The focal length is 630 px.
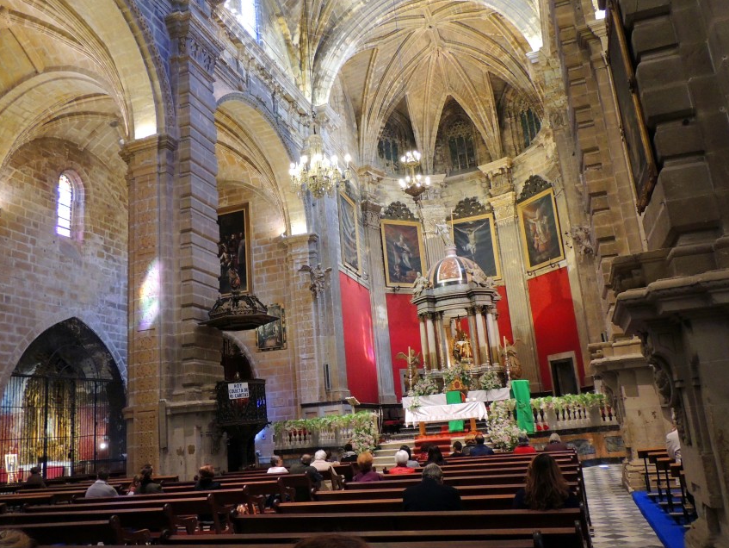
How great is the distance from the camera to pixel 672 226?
3.97m

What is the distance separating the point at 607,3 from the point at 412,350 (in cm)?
1953

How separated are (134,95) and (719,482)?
36.4 ft

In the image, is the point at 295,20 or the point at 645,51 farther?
the point at 295,20

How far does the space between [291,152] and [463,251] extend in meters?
10.4

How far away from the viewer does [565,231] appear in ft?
73.2

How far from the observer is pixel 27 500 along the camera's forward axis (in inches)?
305

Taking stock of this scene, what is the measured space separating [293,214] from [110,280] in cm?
588

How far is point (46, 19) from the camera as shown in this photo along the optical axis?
42.1ft

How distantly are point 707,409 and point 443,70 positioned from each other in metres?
24.0

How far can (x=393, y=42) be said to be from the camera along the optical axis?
2394cm

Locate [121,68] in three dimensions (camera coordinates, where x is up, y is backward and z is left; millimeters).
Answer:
(3790, -11494, 4485)

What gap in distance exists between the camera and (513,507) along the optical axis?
13.5ft

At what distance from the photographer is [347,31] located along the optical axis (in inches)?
789

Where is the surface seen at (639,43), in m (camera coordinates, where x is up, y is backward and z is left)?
(1.51, -4.22, -1.80)

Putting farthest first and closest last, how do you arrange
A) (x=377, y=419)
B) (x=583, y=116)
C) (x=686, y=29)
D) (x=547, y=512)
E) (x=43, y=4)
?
1. (x=377, y=419)
2. (x=43, y=4)
3. (x=583, y=116)
4. (x=686, y=29)
5. (x=547, y=512)

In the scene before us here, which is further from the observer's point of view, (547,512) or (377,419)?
(377,419)

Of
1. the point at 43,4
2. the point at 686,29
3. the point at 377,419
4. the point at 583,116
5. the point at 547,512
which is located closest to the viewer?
the point at 547,512

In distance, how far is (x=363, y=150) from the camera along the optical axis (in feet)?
81.8

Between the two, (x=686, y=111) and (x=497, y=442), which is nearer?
(x=686, y=111)

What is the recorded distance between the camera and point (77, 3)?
1113 cm

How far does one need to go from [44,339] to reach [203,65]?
8872 millimetres

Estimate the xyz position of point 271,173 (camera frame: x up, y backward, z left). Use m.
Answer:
(2.97, -18.64, 2.76)
